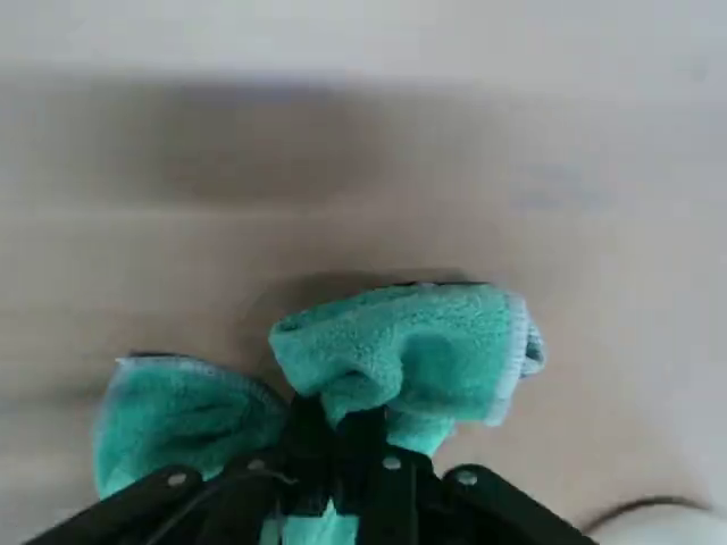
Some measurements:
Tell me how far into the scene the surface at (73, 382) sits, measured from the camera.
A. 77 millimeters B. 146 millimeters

B. 146 millimeters

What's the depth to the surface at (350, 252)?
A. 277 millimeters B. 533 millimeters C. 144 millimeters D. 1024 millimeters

C. 144 millimeters

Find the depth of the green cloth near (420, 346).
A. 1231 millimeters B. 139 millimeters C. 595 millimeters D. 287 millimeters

B. 139 millimeters

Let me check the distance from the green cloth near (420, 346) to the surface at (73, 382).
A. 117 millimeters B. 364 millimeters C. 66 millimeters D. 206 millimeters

A. 117 millimeters

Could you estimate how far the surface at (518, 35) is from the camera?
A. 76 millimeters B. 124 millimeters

B. 124 millimeters

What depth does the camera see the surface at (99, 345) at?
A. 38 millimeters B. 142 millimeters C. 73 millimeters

B. 142 millimeters

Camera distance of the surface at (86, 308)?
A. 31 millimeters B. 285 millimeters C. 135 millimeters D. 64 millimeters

C. 135 millimeters

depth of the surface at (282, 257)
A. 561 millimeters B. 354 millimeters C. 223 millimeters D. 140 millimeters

D. 140 millimeters

